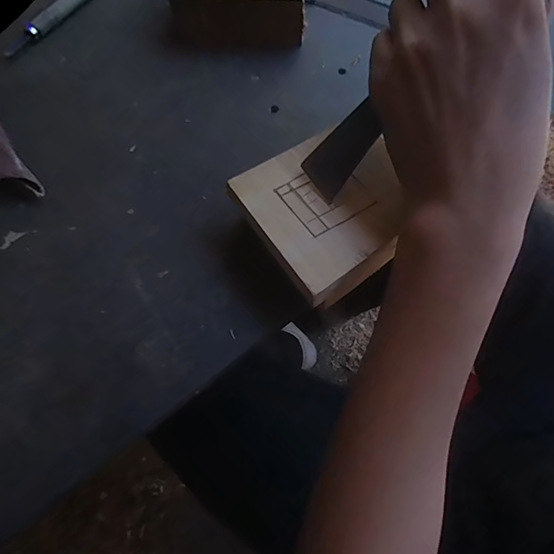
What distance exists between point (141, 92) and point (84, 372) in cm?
21.2

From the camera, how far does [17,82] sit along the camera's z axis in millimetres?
312

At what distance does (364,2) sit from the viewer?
34.7 centimetres

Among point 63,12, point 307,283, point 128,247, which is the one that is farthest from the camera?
point 63,12

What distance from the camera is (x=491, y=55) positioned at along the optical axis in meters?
0.162

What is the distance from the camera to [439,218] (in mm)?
179

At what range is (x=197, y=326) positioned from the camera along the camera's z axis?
0.231 m

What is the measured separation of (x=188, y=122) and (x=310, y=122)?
0.088 meters

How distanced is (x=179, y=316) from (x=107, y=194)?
4.05 inches

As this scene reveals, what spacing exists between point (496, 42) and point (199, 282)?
0.188 m

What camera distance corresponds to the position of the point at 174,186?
0.903ft

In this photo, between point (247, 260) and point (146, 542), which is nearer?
point (247, 260)

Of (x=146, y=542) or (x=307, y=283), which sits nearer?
(x=307, y=283)

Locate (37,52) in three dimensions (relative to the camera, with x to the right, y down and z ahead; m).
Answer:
(-0.187, -0.177, 0.332)

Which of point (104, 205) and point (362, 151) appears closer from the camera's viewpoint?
point (362, 151)

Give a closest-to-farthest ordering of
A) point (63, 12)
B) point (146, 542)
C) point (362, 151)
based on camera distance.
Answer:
point (362, 151)
point (63, 12)
point (146, 542)

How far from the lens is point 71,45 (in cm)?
33.8

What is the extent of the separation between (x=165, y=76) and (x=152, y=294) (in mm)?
184

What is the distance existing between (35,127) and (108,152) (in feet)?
0.182

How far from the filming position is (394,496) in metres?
0.216

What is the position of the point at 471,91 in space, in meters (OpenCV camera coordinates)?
(0.083, -0.079, 0.167)

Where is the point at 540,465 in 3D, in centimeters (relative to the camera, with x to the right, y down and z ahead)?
(21.7, 15.6, 31.6)

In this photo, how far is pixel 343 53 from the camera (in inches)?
12.92
